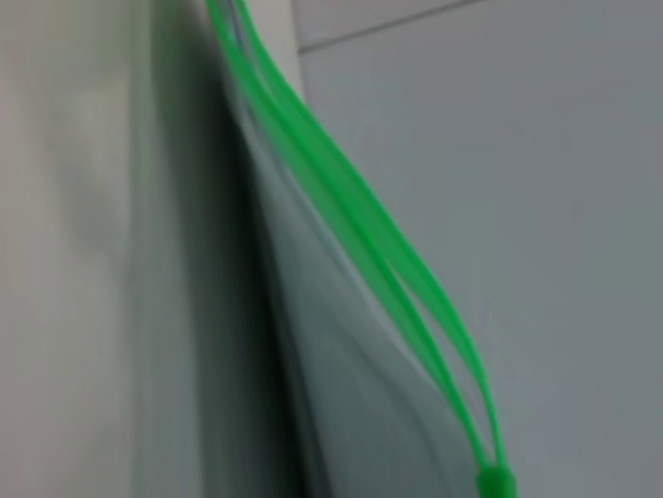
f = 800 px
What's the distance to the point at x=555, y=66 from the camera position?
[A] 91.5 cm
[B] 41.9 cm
B

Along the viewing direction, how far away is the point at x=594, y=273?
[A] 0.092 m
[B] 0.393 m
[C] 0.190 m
B

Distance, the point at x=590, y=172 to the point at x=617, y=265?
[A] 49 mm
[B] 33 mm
A

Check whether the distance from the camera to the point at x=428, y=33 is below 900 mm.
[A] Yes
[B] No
A

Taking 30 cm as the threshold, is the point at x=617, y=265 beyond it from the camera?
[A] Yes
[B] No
A

